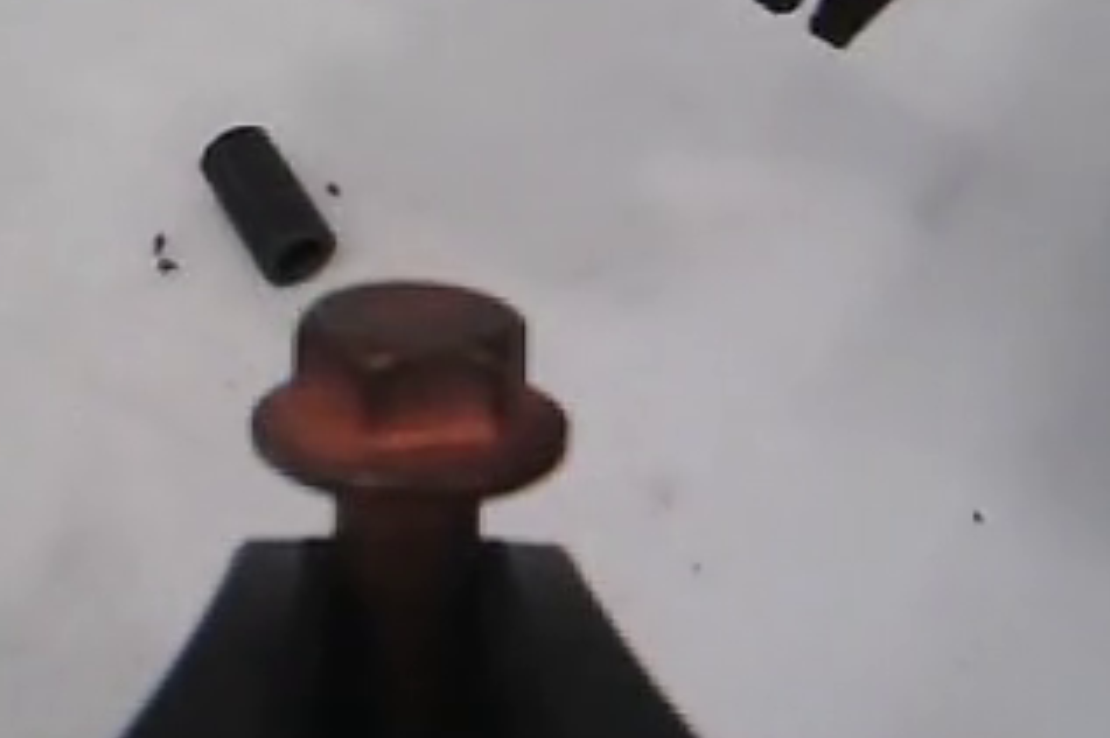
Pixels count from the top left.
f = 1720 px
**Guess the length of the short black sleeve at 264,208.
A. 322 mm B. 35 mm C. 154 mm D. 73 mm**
B

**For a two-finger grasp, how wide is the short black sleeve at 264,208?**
18 mm

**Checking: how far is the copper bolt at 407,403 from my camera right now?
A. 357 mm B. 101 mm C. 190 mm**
B

